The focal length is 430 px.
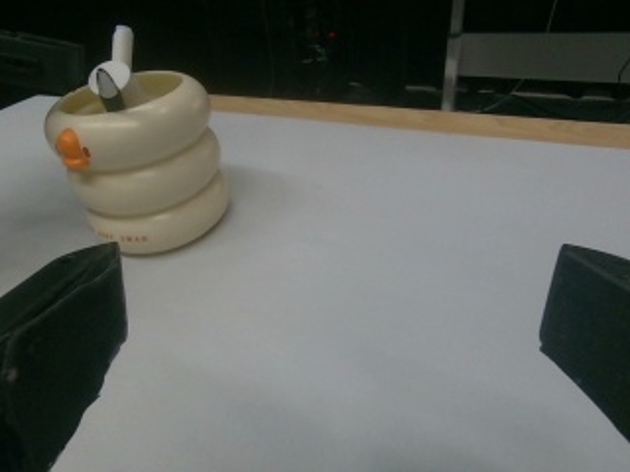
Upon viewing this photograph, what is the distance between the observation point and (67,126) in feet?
0.760

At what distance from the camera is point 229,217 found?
317 mm

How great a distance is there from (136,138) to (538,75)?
1.643 meters

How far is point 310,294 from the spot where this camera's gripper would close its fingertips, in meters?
0.137

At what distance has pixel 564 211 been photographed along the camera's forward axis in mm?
292

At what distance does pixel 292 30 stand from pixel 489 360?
167.9cm

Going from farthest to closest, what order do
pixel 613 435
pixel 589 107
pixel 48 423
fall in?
pixel 589 107 → pixel 613 435 → pixel 48 423

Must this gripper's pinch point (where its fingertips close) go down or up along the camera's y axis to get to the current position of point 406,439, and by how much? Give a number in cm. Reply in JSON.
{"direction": "down", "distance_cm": 7.7}

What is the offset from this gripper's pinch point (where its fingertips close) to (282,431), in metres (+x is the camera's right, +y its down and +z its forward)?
(-0.016, 0.078, 0.071)

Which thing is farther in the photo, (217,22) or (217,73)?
(217,73)

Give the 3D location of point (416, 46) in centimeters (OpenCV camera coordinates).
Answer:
(40.8, -76.8, 175.1)

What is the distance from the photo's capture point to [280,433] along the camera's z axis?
0.600ft

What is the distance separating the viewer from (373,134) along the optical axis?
0.409m

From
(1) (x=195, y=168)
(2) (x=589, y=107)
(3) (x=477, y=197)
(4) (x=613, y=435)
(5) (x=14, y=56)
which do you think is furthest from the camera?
(2) (x=589, y=107)

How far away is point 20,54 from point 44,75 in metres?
0.014

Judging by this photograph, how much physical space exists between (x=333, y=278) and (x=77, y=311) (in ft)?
0.639

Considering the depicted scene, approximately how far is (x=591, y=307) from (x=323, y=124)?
0.383 m

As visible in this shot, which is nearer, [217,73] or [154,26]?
[154,26]

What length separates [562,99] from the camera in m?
1.910

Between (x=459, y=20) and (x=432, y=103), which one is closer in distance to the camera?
(x=459, y=20)

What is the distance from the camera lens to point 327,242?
0.284 m

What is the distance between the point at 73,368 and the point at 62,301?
0.012m

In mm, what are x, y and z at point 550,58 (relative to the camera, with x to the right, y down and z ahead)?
(787, -598, 1478)

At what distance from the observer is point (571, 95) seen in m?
1.917

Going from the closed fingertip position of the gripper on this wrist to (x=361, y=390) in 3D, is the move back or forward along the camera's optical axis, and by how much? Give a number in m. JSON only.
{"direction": "forward", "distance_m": 0.084}

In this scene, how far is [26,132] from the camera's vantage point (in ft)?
1.643

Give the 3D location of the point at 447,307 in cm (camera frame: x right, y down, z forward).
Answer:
(7.0, 3.8, 23.3)
